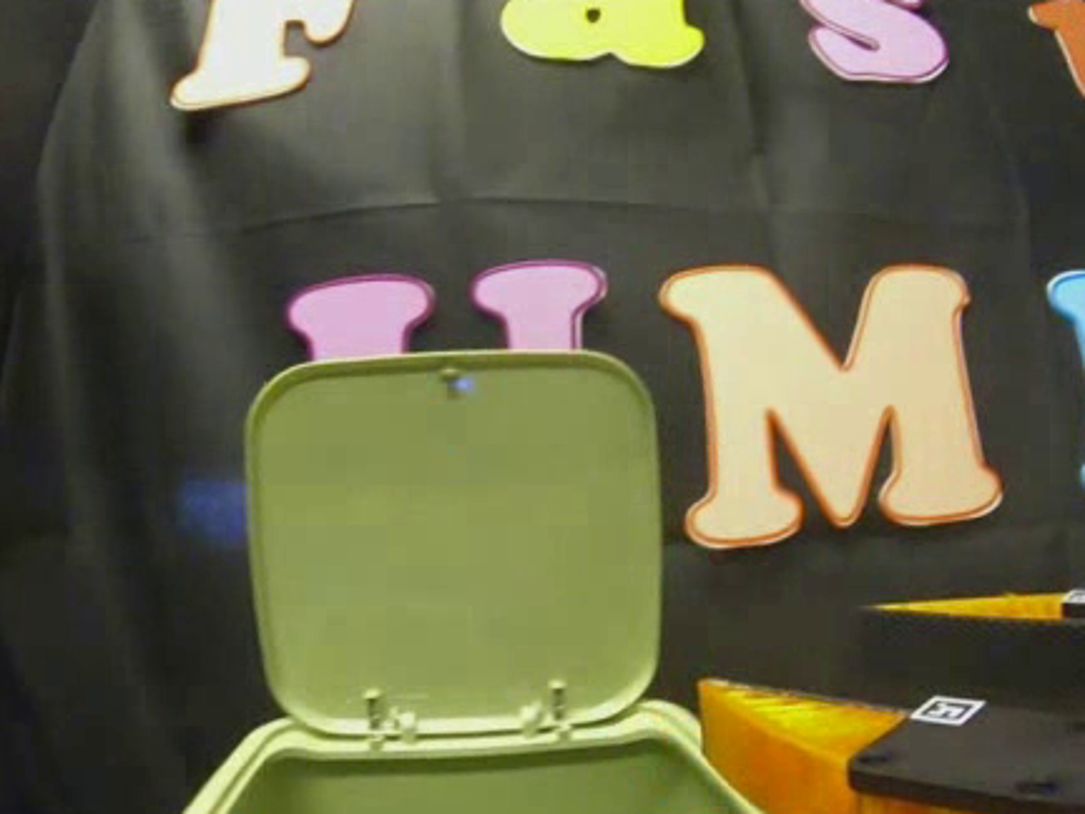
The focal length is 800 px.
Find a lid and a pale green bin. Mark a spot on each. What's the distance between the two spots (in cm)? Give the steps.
Lid: pixel (450, 468), depth: about 35.6 cm
Pale green bin: pixel (450, 606), depth: about 36.6 cm
Offset in the image plane: about 7.2 cm
Depth offset = 36.6 - 35.6 = 1.0 cm
Total distance = sqrt(offset in the image plane^2 + depth offset^2) = sqrt(7.2^2 + 1.0^2) = 7.3 cm
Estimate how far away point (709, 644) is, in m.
0.712
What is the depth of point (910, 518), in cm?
69.2
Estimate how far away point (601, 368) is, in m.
0.355
